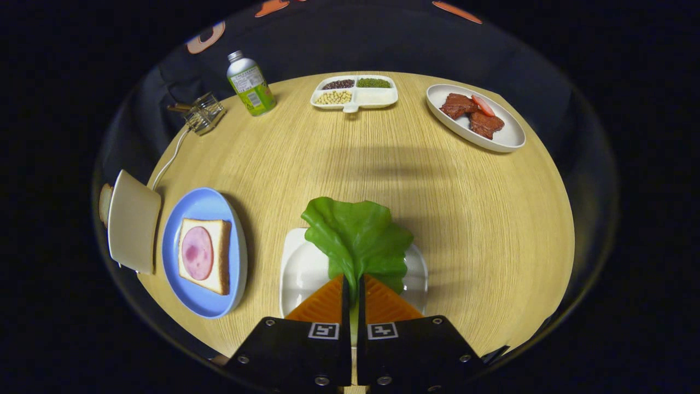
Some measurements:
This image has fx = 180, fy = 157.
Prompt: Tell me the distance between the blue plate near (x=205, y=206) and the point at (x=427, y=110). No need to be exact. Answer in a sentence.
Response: As the crow flies, the blue plate near (x=205, y=206) to the point at (x=427, y=110) is 40 cm.

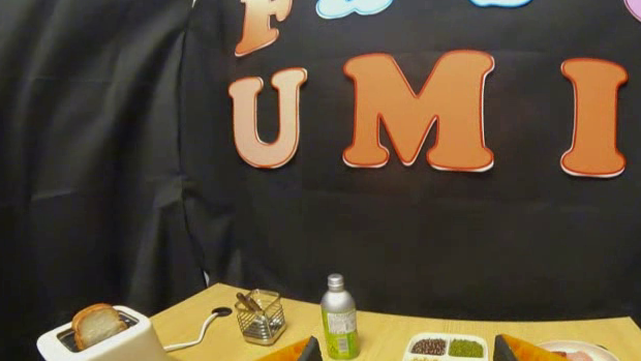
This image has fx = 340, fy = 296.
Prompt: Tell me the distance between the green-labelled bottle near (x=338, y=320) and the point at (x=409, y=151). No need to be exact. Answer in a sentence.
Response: As the crow flies, the green-labelled bottle near (x=338, y=320) to the point at (x=409, y=151) is 48 cm.

